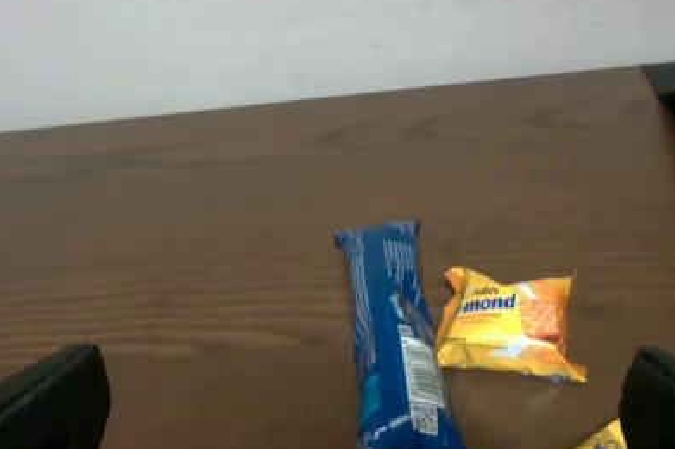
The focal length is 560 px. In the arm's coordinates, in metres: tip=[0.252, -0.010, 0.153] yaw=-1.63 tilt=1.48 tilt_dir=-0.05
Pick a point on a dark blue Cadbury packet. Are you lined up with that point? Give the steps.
Dark blue Cadbury packet: at (411, 446)
Where the gripper would land if lowered vertically: below the image
Offset right in the image ≈ 0.009 m
Offset up in the image ≈ 0.071 m
Image right, in the arm's axes = (cos(yaw), sin(yaw)) = (cos(-1.63), sin(-1.63)) = (-0.059, -0.998)
Image up, in the arm's axes = (-sin(yaw), cos(yaw)) = (0.998, -0.059)
Move = offset right × image right + offset up × image up = 0.009 × (-0.059, -0.998) + 0.071 × (0.998, -0.059) = (0.070, -0.013) m
Target = tip + move = (0.252, -0.010) + (0.070, -0.013) = (0.322, -0.023) m
Distance to move = √(0.070² + (-0.013)²) = 0.071 m
Lined up (within 0.02 m)? 0.071 ≥ 0.02, so no
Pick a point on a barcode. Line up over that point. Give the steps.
Barcode: at (422, 380)
Where the gripper would land if lowered vertically: below the image
Offset right in the image ≈ 0.015 m
Offset up in the image ≈ 0.096 m
Image right, in the arm's axes = (cos(yaw), sin(yaw)) = (cos(-1.63), sin(-1.63)) = (-0.059, -0.998)
Image up, in the arm's axes = (-sin(yaw), cos(yaw)) = (0.998, -0.059)
Move = offset right × image right + offset up × image up = 0.015 × (-0.059, -0.998) + 0.096 × (0.998, -0.059) = (0.095, -0.021) m
Target = tip + move = (0.252, -0.010) + (0.095, -0.021) = (0.347, -0.031) m
Distance to move = √(0.095² + (-0.021)²) = 0.097 m
Lined up before the move (within 0.02 m)? 0.097 ≥ 0.02, so no
